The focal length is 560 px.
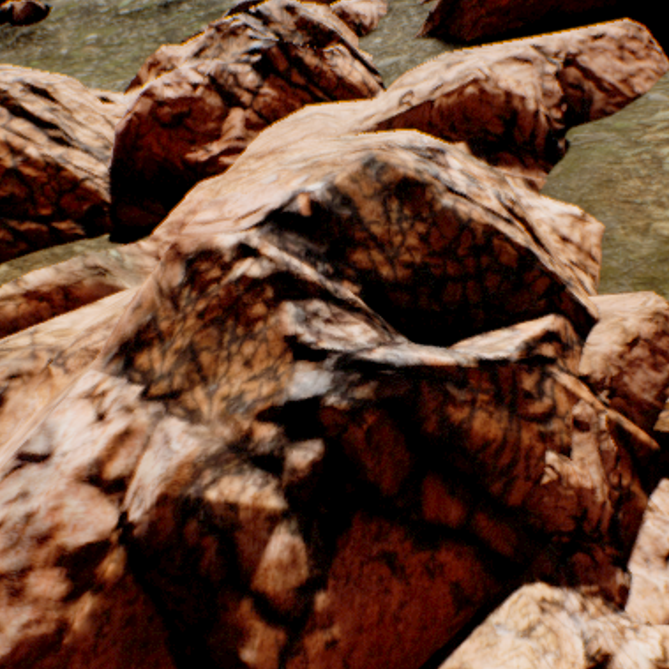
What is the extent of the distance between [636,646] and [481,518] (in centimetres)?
286

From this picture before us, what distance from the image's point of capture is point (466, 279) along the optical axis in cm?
1062

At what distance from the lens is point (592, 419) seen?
967cm

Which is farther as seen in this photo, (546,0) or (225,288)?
(546,0)

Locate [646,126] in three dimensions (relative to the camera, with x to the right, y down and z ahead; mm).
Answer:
(12407, -8215, 22852)

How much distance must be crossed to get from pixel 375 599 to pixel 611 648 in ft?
11.7

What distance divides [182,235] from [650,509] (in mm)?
9744

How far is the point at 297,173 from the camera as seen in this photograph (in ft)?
38.4

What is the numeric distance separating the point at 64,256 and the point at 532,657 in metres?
23.8

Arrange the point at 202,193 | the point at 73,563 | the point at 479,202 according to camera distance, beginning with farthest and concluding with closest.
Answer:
the point at 202,193, the point at 479,202, the point at 73,563

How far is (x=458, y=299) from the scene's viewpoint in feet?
34.6

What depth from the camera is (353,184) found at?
34.7ft

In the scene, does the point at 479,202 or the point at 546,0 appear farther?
the point at 546,0

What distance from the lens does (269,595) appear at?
7.11 m

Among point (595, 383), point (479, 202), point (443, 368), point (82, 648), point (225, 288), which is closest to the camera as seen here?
point (82, 648)

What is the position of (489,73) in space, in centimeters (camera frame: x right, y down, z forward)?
(582, -973, 2163)

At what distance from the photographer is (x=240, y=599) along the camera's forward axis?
7.23 metres

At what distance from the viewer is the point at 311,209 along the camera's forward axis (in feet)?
33.3

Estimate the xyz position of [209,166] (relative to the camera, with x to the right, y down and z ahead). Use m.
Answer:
(-5.75, -7.64, 26.30)

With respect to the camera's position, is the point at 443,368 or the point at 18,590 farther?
the point at 443,368

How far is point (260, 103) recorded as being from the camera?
90.1ft

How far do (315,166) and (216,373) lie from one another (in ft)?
16.8

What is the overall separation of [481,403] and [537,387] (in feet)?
4.49
